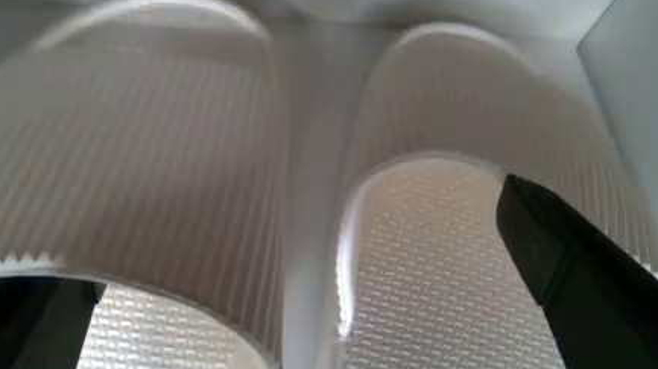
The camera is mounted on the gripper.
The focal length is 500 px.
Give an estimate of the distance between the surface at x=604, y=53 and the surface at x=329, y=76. The real-world distance between the surface at x=604, y=53 and the surface at x=329, y=76 is approximately 123 mm.
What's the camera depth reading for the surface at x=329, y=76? Looking through the camera, the surface at x=329, y=76 is about 236 mm away.
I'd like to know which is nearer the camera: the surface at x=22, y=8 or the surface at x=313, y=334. From the camera's viewpoint, the closer of the surface at x=22, y=8 and the surface at x=313, y=334 is the surface at x=313, y=334.
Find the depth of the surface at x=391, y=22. The camera sees the surface at x=391, y=22 at a depth of 249 mm.
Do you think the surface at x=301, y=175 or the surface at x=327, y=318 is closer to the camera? Of the surface at x=301, y=175 and the surface at x=327, y=318, the shallower in depth is the surface at x=327, y=318.
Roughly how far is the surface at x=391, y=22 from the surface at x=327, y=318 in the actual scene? As the crow flies, the surface at x=391, y=22 to the surface at x=327, y=318 is 148 mm.
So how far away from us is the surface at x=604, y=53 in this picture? The surface at x=604, y=53 appears at a camera distance of 239 mm.
